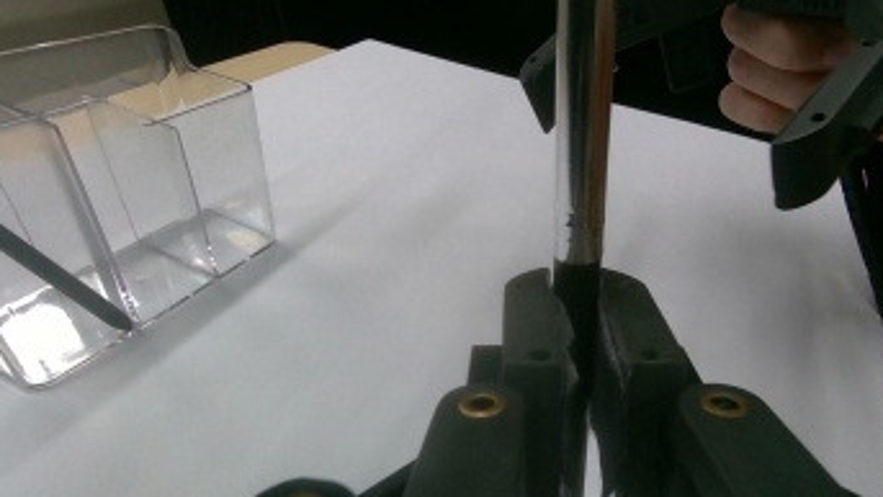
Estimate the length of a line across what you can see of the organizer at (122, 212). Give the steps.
Real size ≈ 12.5 cm
Edge pixels: (82, 40), (131, 334)
Size in the image = √((131 − 82)² + (334 − 40)²) = 298 px
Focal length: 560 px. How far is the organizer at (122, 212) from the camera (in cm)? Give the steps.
Depth = focal length × real size ÷ size in the image = 560 × 12.5 ÷ 298 = 23.5 cm
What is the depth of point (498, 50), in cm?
105.8
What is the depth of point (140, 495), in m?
0.186
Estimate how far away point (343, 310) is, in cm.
26.8
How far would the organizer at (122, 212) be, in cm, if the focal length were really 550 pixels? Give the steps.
Depth = focal length × real size ÷ size in the image = 550 × 12.5 ÷ 298 = 23.1 cm
